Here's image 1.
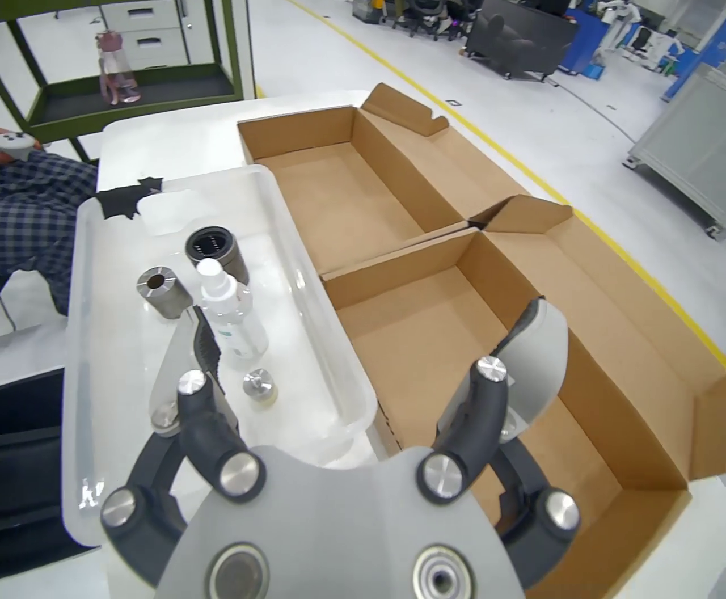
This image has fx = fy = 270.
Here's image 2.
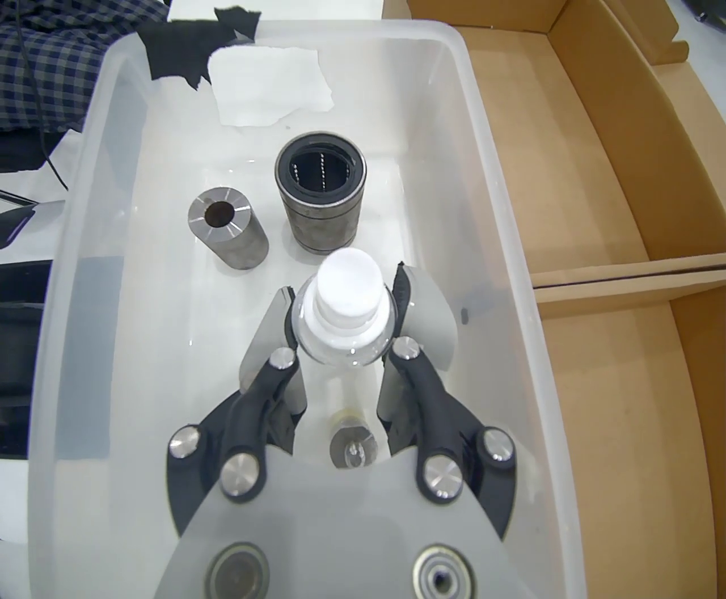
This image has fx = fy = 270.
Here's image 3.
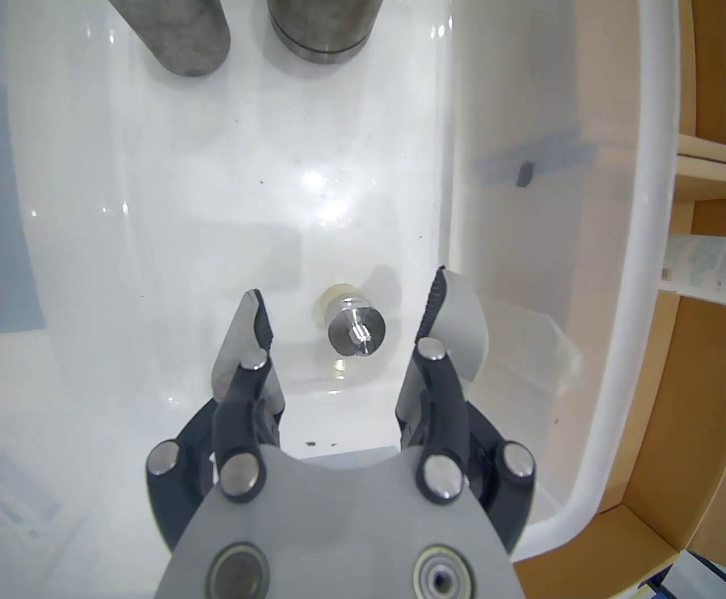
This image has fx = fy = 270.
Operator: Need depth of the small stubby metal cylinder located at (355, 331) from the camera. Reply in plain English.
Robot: Seen from the camera, the small stubby metal cylinder located at (355, 331) lies at a depth of 11.7 cm.
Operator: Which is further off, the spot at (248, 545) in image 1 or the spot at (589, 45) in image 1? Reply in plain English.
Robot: From the camera's viewpoint, the farther of the spot at (248, 545) in image 1 and the spot at (589, 45) in image 1 is the spot at (589, 45) in image 1.
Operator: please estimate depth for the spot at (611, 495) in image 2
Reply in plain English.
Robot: The picture puts the spot at (611, 495) in image 2 at a depth of 17.5 cm.
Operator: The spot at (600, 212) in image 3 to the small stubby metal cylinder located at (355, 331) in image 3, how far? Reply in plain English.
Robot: The spot at (600, 212) in image 3 and the small stubby metal cylinder located at (355, 331) in image 3 sit about 9.5 cm from each other.
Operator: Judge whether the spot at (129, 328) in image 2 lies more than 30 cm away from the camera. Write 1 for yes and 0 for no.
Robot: 0
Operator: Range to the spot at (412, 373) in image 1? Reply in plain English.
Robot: From where the picture was taken, the spot at (412, 373) in image 1 is about 29.8 cm away.
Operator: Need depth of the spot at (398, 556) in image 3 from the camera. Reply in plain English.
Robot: The range from the camera to the spot at (398, 556) in image 3 is 4.6 cm.
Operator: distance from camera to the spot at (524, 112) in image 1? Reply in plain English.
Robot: The spot at (524, 112) in image 1 has a depth from the camera of 242.6 cm.
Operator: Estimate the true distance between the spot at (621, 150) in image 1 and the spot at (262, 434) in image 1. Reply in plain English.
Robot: The actual distance between the spot at (621, 150) in image 1 and the spot at (262, 434) in image 1 is close to 367.5 cm.
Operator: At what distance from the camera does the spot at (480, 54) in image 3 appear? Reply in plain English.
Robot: The spot at (480, 54) in image 3 is at a depth of 12.3 cm.
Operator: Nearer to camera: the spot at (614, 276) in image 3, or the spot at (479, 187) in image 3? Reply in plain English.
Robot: Of the spot at (614, 276) in image 3 and the spot at (479, 187) in image 3, the lower depth value goes to the spot at (614, 276) in image 3.
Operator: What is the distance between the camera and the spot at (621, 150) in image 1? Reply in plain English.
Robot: Along the camera's viewing axis, the spot at (621, 150) in image 1 is 232.5 cm out.
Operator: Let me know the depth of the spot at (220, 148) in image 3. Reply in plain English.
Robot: In camera coordinates, the spot at (220, 148) in image 3 has a depth of 13.3 cm.
